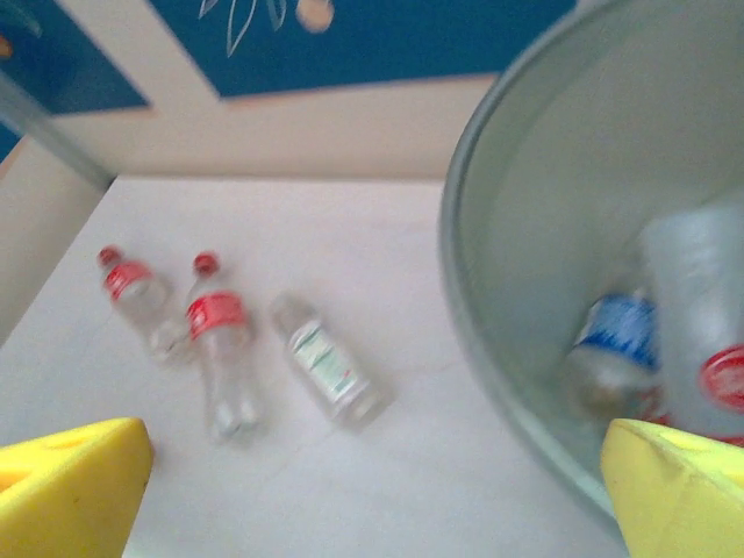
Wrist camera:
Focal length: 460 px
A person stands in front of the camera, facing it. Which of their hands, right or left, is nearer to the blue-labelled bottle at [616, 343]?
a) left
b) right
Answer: a) left
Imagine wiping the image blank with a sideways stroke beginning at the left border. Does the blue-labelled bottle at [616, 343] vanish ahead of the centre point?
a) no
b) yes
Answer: a) no
